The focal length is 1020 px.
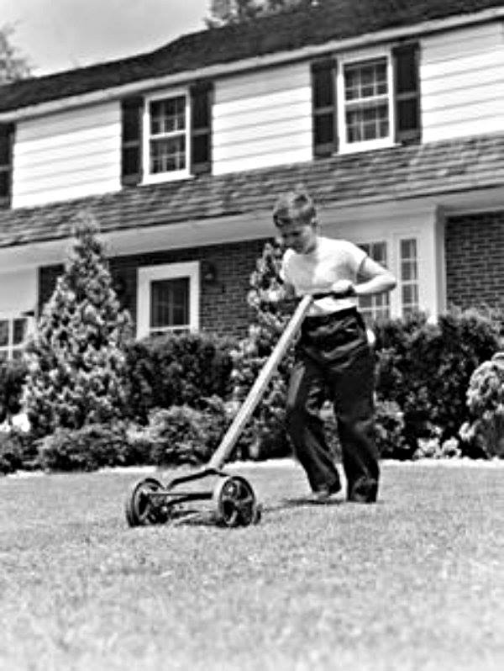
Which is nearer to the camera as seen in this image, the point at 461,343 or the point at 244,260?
the point at 461,343

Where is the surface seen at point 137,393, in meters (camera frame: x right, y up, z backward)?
(-1.54, -0.79, -13.78)

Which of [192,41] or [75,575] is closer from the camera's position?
[75,575]

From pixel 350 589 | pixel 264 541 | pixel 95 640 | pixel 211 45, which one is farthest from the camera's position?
pixel 211 45

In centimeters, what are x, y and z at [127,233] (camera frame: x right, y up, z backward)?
(-189, 155, -1554)

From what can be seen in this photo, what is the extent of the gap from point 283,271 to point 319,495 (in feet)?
4.54

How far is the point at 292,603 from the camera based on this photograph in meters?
3.27

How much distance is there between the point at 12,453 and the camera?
42.7ft

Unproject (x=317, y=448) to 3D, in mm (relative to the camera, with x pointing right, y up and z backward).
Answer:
(390, -668, -6059)

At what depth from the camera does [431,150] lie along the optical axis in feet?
46.9

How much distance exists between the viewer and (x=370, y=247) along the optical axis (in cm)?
1455

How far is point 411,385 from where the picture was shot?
11914mm

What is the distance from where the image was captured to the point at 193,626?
3.00m

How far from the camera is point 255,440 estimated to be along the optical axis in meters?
12.1

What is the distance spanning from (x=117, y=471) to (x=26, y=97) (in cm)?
1012

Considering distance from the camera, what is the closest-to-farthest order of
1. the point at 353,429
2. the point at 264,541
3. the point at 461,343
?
the point at 264,541, the point at 353,429, the point at 461,343

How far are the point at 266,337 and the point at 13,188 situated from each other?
7.75 meters

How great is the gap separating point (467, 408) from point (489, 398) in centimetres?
84

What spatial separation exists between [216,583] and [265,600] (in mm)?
418

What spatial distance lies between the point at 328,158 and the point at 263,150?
1.30m

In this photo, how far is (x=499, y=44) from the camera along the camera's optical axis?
1441 centimetres

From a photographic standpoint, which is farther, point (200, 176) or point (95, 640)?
point (200, 176)

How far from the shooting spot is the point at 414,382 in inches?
468
